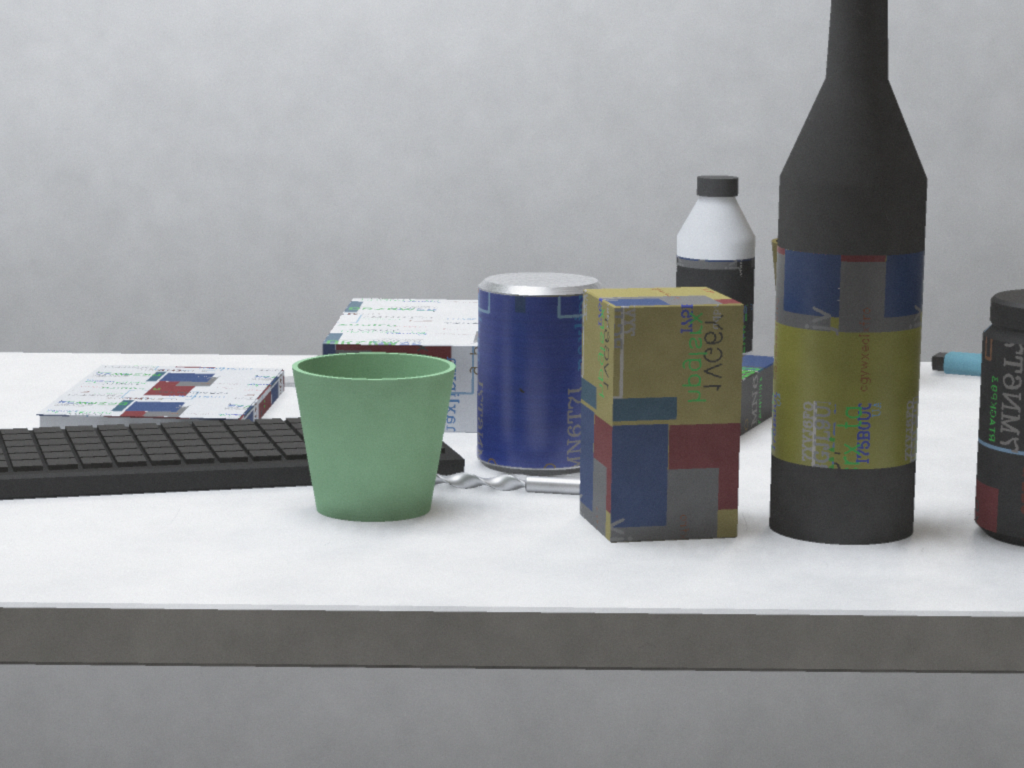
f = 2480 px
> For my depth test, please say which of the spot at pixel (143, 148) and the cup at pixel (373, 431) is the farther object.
The spot at pixel (143, 148).
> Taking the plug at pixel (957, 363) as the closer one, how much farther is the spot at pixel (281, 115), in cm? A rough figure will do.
About 36 cm.
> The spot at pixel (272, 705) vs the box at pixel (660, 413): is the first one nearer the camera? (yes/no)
No.
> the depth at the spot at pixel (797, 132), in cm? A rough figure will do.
About 216 cm.
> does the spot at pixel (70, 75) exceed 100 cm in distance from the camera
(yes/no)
Yes.
